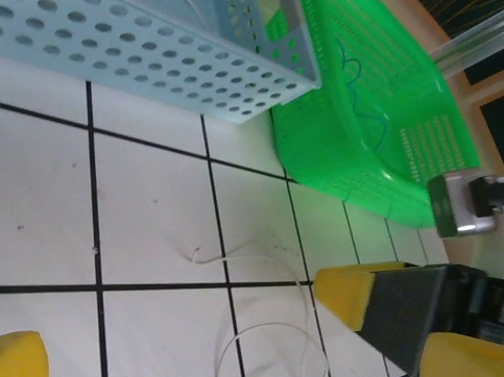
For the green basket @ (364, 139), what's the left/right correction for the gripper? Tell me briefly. About 4.0in to the right.
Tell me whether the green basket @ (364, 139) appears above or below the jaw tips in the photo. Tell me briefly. The green basket @ (364, 139) appears above the jaw tips in the photo.
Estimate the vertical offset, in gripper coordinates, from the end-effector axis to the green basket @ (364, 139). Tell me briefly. Move 0.9in down.
